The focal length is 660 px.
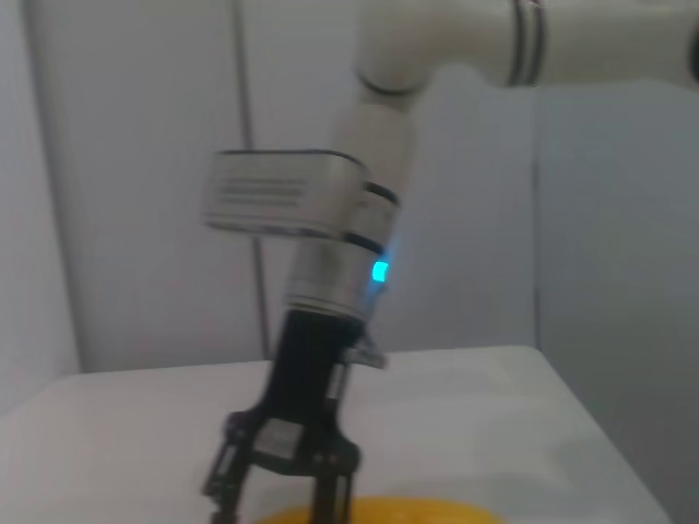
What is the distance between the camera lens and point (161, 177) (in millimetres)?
847

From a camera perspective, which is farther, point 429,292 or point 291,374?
point 429,292

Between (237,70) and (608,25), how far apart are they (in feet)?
1.677

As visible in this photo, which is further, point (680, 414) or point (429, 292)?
point (429, 292)

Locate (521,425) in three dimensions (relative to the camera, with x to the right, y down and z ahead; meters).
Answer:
(0.162, 0.145, 0.605)

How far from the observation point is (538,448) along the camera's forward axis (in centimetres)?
56.1

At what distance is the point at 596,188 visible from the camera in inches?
30.27

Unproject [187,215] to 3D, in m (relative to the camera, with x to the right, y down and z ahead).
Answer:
(-0.198, -0.063, 0.855)

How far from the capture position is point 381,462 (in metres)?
0.551

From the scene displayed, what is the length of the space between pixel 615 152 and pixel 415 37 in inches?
16.23

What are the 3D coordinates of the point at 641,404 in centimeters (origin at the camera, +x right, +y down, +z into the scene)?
(31.3, 14.6, 70.2)

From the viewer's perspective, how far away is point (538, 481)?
1.657ft

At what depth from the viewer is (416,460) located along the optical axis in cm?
55.2

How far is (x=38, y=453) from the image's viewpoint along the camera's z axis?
62.8 centimetres

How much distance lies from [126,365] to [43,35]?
430 millimetres

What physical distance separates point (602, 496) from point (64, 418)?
0.530 m

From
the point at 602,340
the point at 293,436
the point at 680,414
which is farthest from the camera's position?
the point at 602,340

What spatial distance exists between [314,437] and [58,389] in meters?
0.534

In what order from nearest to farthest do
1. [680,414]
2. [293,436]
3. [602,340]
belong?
[293,436]
[680,414]
[602,340]

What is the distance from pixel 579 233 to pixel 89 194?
2.015 feet

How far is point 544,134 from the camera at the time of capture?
855 millimetres

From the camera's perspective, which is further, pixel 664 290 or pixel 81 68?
pixel 81 68

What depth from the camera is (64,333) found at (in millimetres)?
871
